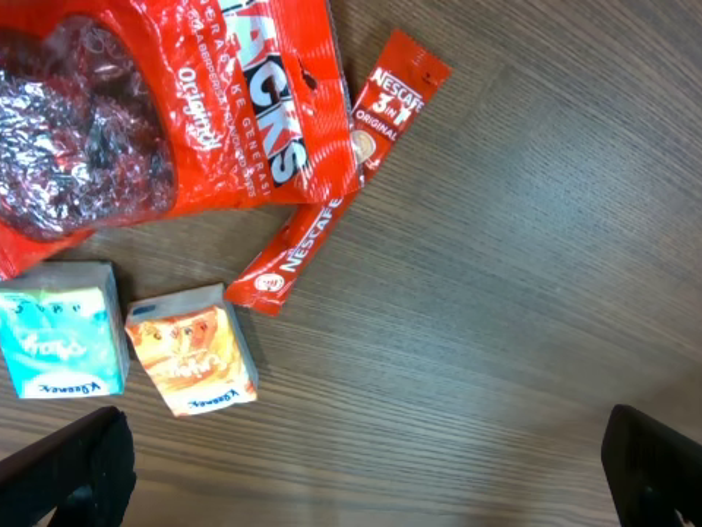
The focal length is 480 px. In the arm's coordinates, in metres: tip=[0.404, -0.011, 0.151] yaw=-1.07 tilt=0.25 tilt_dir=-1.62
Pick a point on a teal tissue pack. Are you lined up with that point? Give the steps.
Teal tissue pack: pixel (53, 308)
Going straight down, the gripper lands at: (299, 165)
Offset right in the picture: about -0.118 m
Offset up in the picture: about -0.059 m
Picture right, in the arm's axes = (cos(yaw), sin(yaw)) = (cos(-1.07), sin(-1.07)) = (0.480, -0.877)
Picture up, in the arm's axes = (-sin(yaw), cos(yaw)) = (0.877, 0.480)
Move = offset right * picture right + offset up * picture up = -0.118 * (0.480, -0.877) + (-0.059) * (0.877, 0.480) = (-0.108, 0.075) m
Target = tip + move = (0.404, -0.011) + (-0.108, 0.075) = (0.296, 0.064) m
Length of the move = sqrt((-0.108)^2 + 0.075^2) = 0.131 m
Lined up (within 0.02 m)? 0.131 >= 0.02, so no
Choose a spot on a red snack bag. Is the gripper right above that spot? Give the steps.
Red snack bag: pixel (101, 111)
Going straight down, the gripper lands at: (299, 165)
Offset right in the picture: about -0.069 m
Offset up in the picture: about 0.033 m
Picture right, in the arm's axes = (cos(yaw), sin(yaw)) = (cos(-1.07), sin(-1.07)) = (0.480, -0.877)
Picture up, in the arm's axes = (-sin(yaw), cos(yaw)) = (0.877, 0.480)
Move = offset right * picture right + offset up * picture up = -0.069 * (0.480, -0.877) + 0.033 * (0.877, 0.480) = (-0.004, 0.076) m
Target = tip + move = (0.404, -0.011) + (-0.004, 0.076) = (0.400, 0.065) m
Length of the move = sqrt((-0.004)^2 + 0.076^2) = 0.076 m
Lined up (within 0.02 m)? 0.076 >= 0.02, so no
